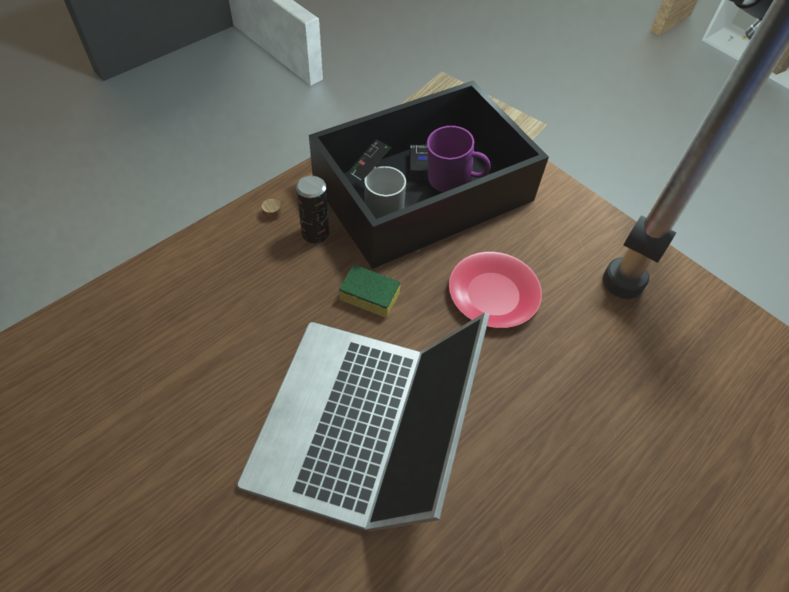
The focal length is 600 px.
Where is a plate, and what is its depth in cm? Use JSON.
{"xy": [495, 288], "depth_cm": 110.6}
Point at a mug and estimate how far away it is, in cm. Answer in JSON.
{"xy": [384, 186], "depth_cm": 119.9}
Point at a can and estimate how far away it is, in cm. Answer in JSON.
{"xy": [313, 209], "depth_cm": 106.8}
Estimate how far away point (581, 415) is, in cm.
97.4
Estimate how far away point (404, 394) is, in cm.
97.0
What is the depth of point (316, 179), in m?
1.06
